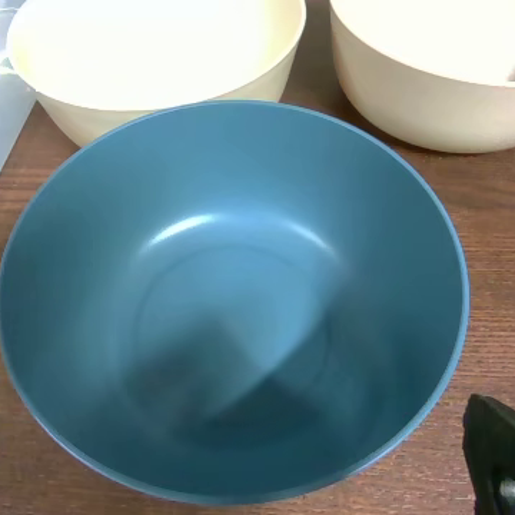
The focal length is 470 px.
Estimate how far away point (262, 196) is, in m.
0.242
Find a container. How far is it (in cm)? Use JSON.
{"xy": [119, 59], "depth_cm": 33.5}
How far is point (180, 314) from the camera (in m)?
0.228
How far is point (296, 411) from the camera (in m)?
0.200
